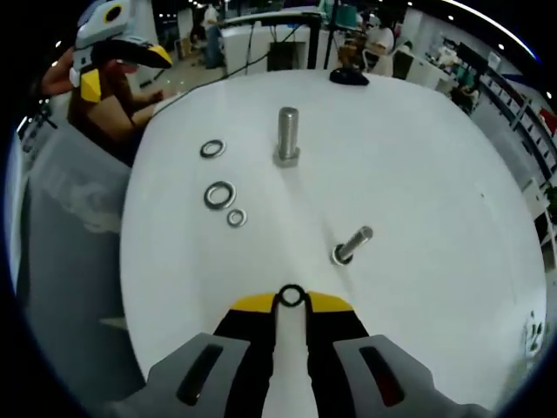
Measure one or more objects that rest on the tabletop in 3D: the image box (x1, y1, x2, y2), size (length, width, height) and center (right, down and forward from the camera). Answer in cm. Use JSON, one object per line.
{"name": "silver metal bolt", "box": [332, 226, 372, 265], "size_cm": [1.6, 1.1, 6.0], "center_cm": [5.2, 3.0, 12.9]}

